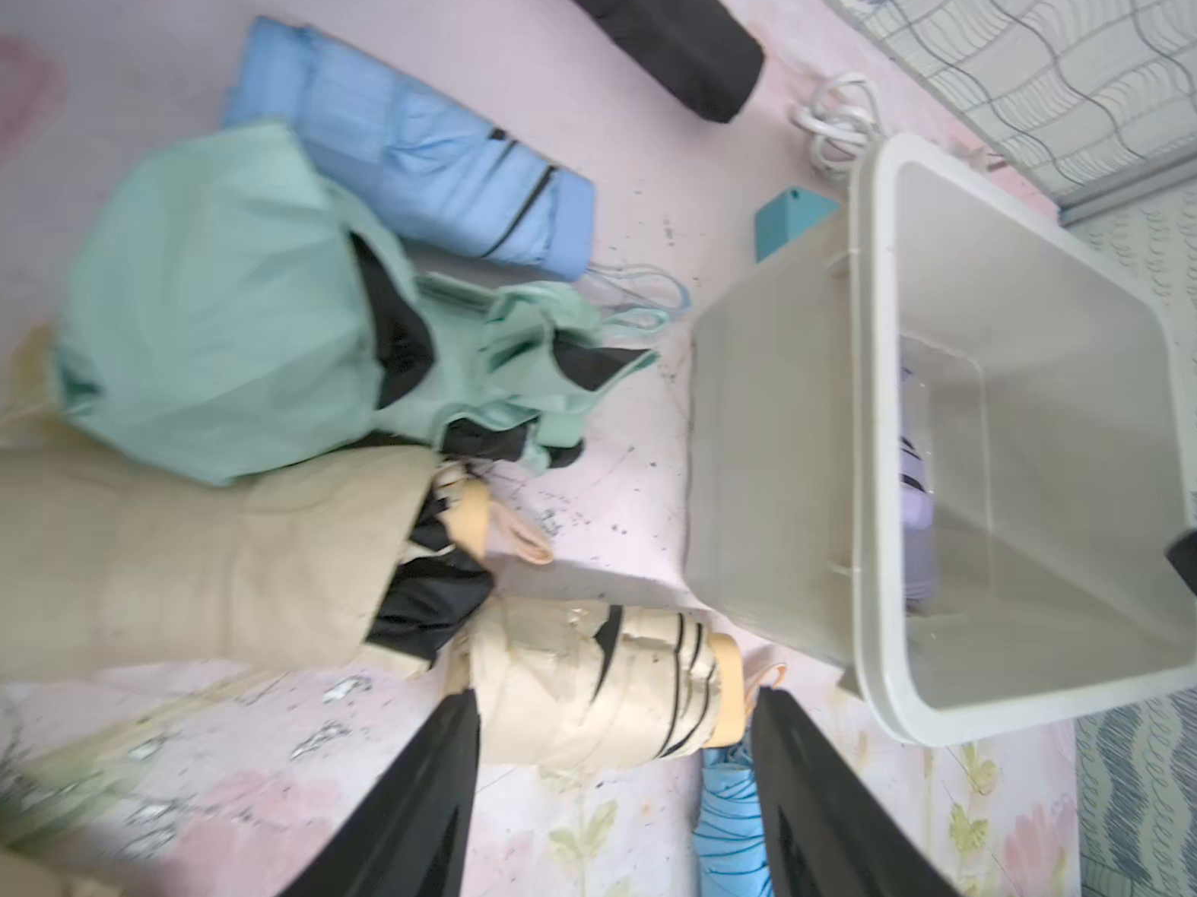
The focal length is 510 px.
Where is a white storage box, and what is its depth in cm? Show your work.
Location: (943, 282)
Opposite edges: (691, 465), (1176, 412)
Size in pixels = sqrt((1176 - 691)^2 + (465 - 412)^2) = 488 px
Physical size ≈ 30.1 cm
Depth = focal length * physical size / size in pixels = 510 * 30.1 / 488 = 31.5 cm
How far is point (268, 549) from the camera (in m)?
0.162
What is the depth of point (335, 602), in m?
0.168
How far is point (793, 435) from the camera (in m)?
0.216
